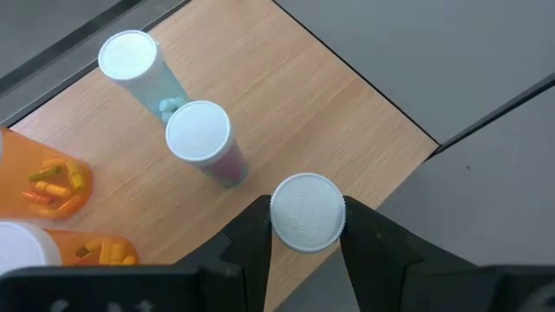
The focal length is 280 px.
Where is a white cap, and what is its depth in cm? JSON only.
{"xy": [307, 203], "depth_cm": 9.5}
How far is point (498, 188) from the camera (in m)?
0.206
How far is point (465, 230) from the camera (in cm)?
20.0
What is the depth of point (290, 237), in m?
0.093
